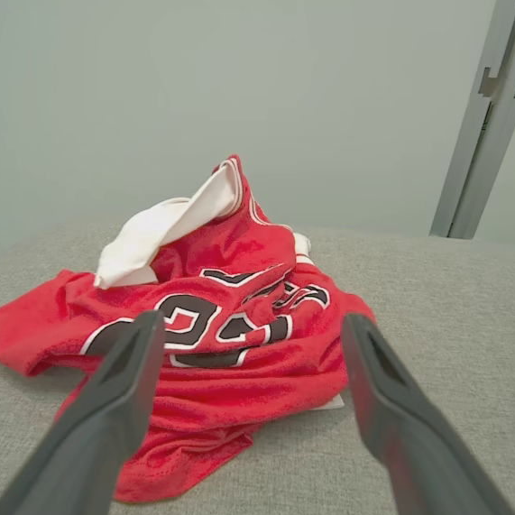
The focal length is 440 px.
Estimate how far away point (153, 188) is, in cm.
77.9
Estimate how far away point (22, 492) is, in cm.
6.3
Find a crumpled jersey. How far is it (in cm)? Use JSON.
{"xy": [203, 352], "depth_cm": 22.1}
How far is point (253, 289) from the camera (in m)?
0.26
